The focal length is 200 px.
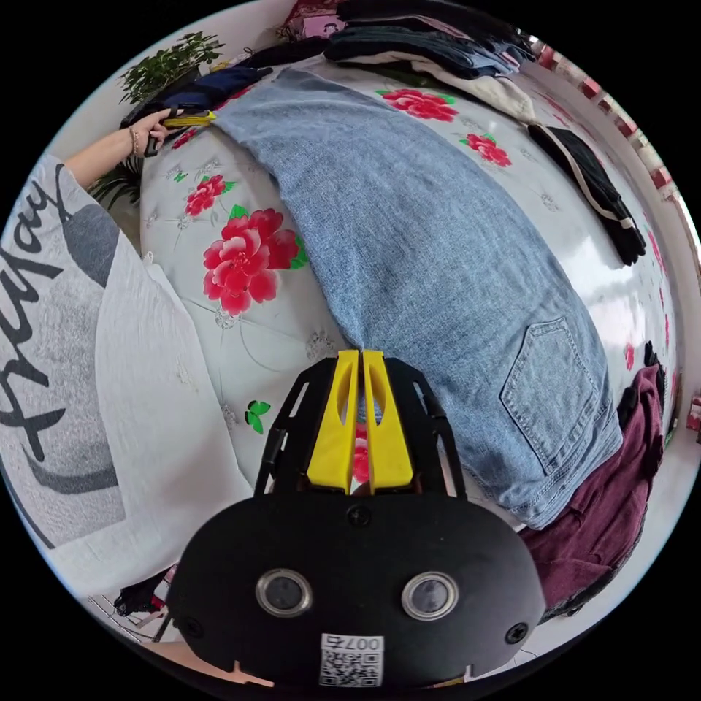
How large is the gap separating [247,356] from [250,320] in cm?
4.6

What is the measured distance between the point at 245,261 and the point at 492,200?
0.38m

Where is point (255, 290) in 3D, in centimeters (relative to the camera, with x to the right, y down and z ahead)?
(-12.0, -8.6, 23.7)

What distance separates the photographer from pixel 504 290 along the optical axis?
0.21m

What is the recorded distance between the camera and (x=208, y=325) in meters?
0.24

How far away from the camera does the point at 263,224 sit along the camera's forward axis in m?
0.24

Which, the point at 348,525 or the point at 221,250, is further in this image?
the point at 221,250

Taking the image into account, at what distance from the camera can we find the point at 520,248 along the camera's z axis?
0.689 feet

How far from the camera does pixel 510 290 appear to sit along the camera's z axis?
0.21 metres

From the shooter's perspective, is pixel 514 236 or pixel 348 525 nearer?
pixel 348 525

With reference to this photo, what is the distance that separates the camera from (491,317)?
204 millimetres

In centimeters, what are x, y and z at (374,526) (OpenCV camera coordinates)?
(0.6, 4.4, 4.2)

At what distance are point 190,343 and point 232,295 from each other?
0.304ft

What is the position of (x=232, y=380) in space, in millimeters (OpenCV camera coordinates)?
(-153, 30, 239)

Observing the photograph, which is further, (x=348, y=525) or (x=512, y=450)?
(x=512, y=450)

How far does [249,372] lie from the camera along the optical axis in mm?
239

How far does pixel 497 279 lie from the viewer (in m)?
0.21

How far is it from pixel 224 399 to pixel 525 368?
0.39m

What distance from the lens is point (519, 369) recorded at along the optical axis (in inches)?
8.02

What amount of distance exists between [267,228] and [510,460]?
1.464 feet

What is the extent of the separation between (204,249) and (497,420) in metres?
0.47
